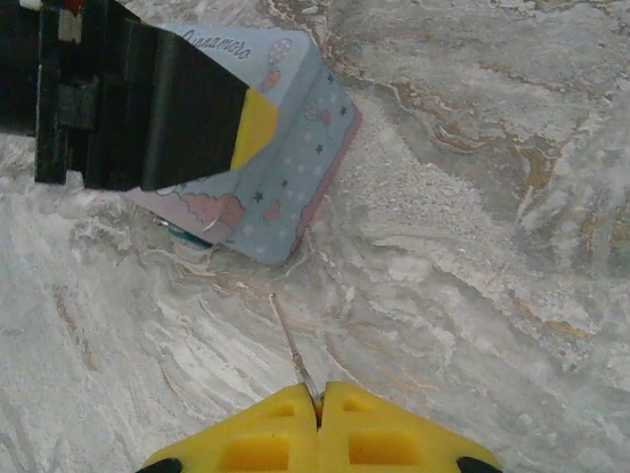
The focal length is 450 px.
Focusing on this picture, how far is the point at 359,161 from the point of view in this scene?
293 millimetres

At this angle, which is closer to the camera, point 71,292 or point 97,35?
point 97,35

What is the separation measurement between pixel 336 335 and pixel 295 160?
10.6cm

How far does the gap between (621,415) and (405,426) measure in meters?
0.160

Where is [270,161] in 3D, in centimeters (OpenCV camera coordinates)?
(-2.5, -4.2, 25.0)

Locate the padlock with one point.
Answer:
(188, 237)

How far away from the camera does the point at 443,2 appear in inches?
11.92

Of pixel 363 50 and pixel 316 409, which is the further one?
pixel 363 50

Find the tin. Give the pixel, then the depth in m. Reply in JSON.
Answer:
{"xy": [280, 189], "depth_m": 0.265}

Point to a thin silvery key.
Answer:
(293, 349)

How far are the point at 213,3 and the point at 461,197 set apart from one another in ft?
1.168

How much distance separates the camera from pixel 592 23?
0.801 feet

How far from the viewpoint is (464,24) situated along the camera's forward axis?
288 mm

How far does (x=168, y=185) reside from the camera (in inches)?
6.88

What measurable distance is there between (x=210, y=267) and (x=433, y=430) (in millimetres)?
275

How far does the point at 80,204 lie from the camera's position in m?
0.455

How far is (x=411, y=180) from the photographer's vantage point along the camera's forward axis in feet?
0.878

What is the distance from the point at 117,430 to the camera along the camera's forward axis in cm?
32.0

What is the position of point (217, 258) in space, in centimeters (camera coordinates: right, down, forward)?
(-7.2, 1.6, 32.9)

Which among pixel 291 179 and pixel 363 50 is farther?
pixel 363 50
